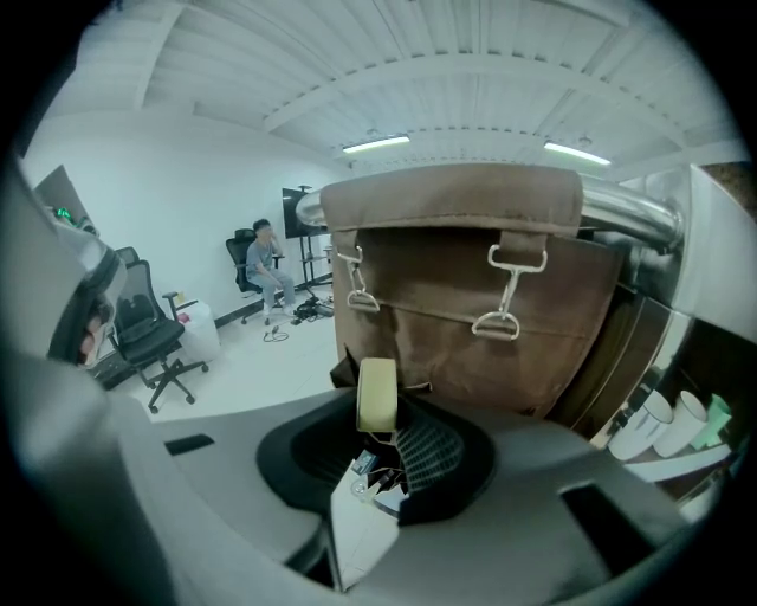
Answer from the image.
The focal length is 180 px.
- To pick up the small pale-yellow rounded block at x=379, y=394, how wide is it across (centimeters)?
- roughly 2.3 centimeters
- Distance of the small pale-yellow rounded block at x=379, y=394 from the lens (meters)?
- roughly 0.092 meters
